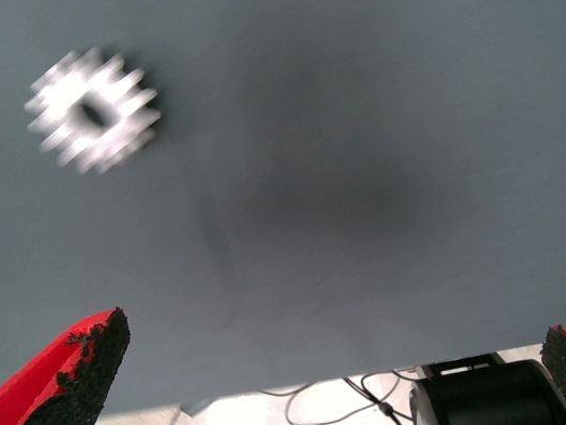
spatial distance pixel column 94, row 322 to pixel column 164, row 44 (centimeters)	12.2
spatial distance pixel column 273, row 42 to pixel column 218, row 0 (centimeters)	2.5
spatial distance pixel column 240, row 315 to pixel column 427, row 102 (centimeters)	14.7
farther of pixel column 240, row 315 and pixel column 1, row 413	pixel column 240, row 315
